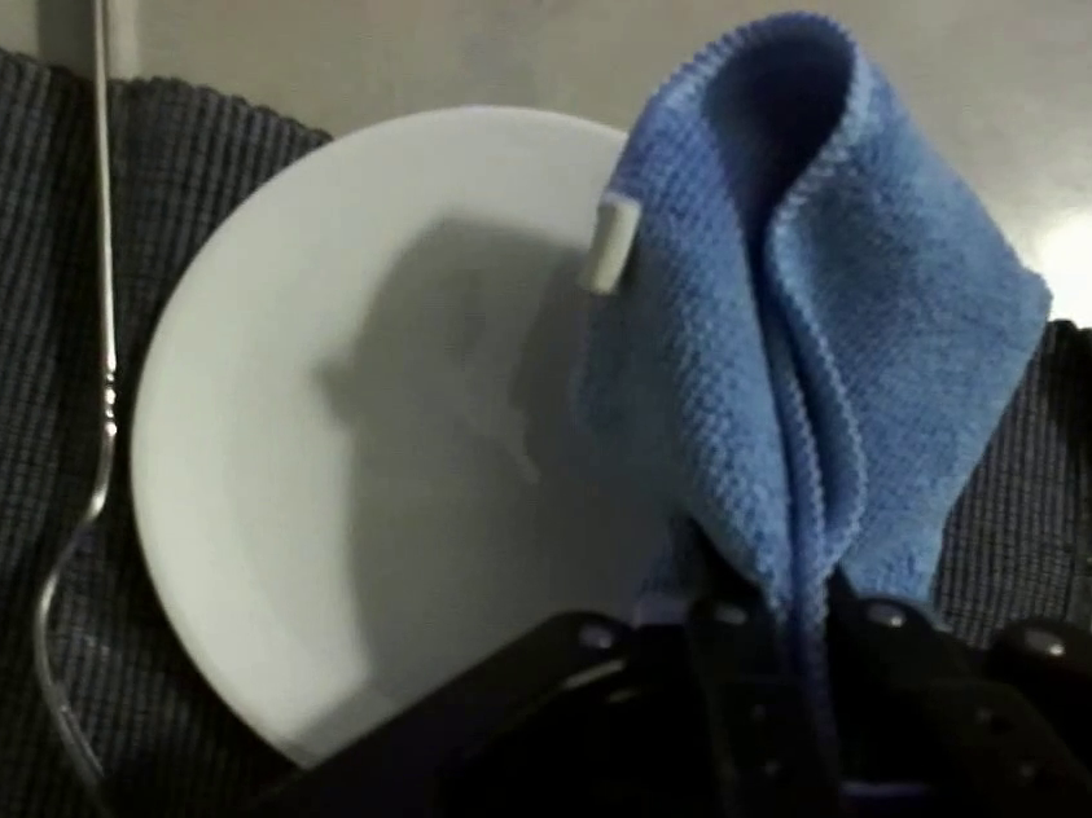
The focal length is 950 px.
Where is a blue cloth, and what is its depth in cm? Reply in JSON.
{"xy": [816, 328], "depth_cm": 14.0}
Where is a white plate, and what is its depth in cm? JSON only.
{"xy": [378, 515], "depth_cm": 18.3}
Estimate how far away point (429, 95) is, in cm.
20.3
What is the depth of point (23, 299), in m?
0.181
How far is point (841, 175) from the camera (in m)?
0.137
